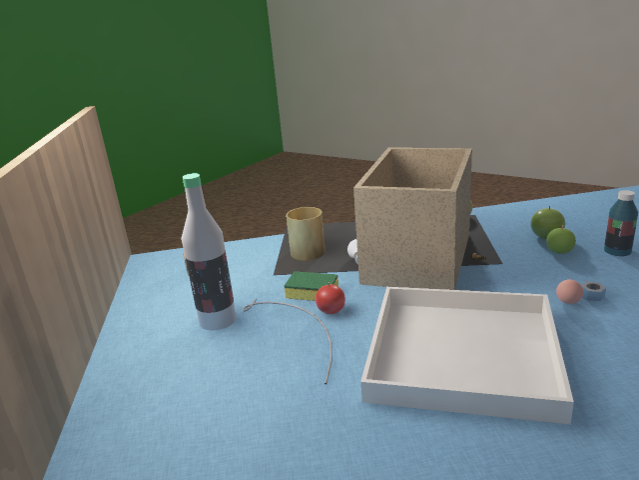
Euclidean the nut located at (593, 291)–the bottle located at (621, 225) (inches): 8.8
the surface at (500, 453) to the surface at (622, 219) dist (inches): 26.8
the surface at (626, 246) to the surface at (321, 233) straight line (inches): 26.5
measured depth of the nut located at (593, 291) (inches): 40.7
range to the bottle located at (621, 225) (inches): 45.9
camera depth of the surface at (321, 233) (inches): 51.1
the surface at (433, 240)–the surface at (514, 272) distance (inches): 8.9
depth at the surface at (186, 295) (inches): 47.0
